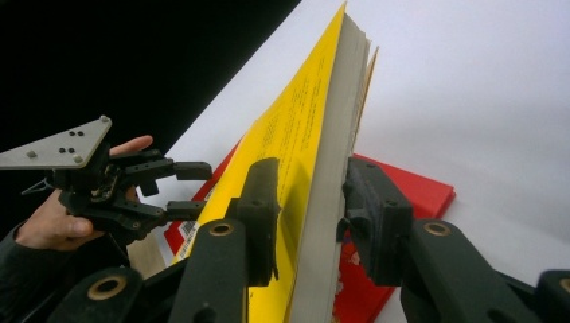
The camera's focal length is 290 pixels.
> Depth of the point at column 195, row 198 from the viewer (mm)?
340
> I want to know how far the point at column 460, row 176 is from the camera. (in mm)
185
> Measure how far the point at column 313, row 246 and the point at column 460, row 176 are from each other. (in mm)
130
> At what distance from the camera does the point at column 409, row 288 appear (mm)?
69
> Along the viewing direction, how far away is the point at column 530, row 159 (mm)?
167
> does the point at column 385, row 225 sit further than 100 millimeters away from the lens
no
> What's the range from the camera to the point at column 313, row 246 (mm)?
106
> The point at column 354, row 162: less than 60 millimeters from camera?
no
